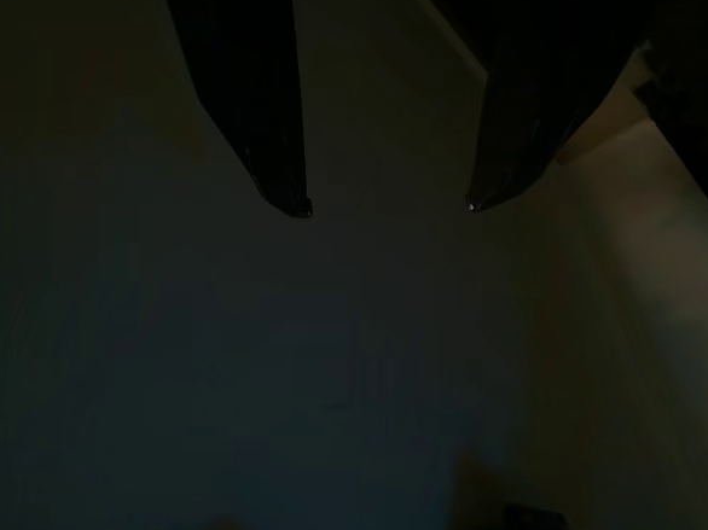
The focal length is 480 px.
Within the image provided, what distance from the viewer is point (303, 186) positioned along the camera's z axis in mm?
93

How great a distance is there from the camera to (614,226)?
0.841 metres

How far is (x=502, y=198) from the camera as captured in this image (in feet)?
0.319

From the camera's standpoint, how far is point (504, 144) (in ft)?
0.294

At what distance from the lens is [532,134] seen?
0.078m
